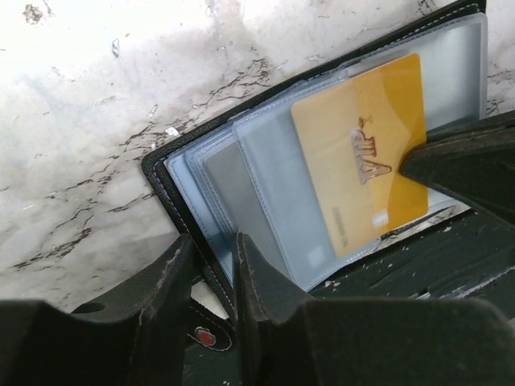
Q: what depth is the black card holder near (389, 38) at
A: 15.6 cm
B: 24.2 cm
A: A
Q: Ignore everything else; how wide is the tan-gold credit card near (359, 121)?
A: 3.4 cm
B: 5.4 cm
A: B
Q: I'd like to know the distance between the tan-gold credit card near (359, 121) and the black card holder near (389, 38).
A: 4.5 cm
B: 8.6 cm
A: A
